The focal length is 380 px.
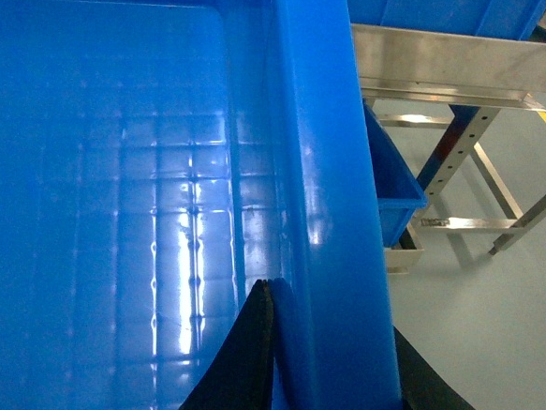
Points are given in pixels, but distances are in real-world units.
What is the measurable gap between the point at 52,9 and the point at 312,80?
0.259 metres

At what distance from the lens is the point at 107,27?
25.3cm

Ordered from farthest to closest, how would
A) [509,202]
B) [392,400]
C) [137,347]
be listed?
[509,202] > [137,347] > [392,400]

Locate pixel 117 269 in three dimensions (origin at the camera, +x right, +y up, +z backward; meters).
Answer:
(-0.088, -0.036, -0.211)

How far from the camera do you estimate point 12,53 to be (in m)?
0.239

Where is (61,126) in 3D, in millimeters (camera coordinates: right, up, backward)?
(-132, 49, -232)

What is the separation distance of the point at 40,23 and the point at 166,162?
0.419 feet

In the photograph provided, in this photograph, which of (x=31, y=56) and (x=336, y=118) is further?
(x=31, y=56)

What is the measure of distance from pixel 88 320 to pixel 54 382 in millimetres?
33

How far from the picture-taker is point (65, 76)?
0.241 m

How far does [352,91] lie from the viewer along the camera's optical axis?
2.89 inches

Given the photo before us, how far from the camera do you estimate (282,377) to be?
0.260 ft

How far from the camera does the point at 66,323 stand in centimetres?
19.9

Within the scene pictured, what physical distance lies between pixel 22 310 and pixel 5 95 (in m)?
0.133

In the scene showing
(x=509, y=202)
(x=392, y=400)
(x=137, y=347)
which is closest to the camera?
(x=392, y=400)

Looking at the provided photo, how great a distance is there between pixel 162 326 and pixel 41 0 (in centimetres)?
23.1

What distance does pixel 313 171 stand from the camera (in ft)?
0.227

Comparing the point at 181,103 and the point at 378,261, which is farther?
the point at 181,103

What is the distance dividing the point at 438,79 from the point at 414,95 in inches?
1.46

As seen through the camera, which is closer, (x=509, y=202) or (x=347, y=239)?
(x=347, y=239)

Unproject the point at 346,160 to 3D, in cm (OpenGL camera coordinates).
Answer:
(1.4, 0.8, -7.0)

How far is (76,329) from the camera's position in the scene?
7.84 inches

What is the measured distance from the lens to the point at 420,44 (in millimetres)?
475
